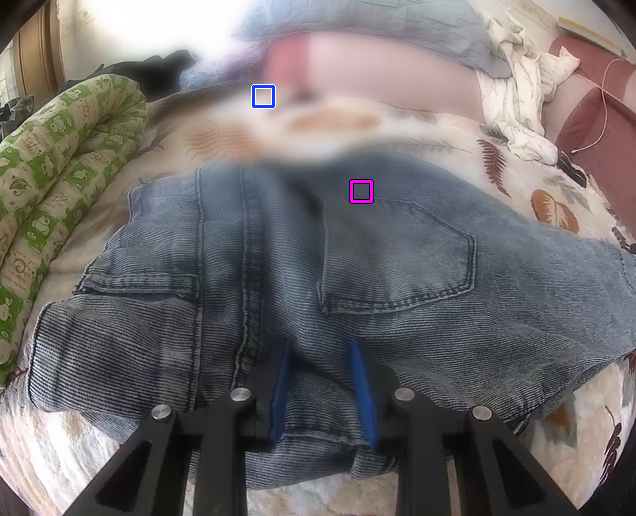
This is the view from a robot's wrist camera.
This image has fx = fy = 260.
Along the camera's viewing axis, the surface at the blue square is 45.0cm out.
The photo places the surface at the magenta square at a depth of 20.2cm.
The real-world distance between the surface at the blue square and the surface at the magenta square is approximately 39.9cm.
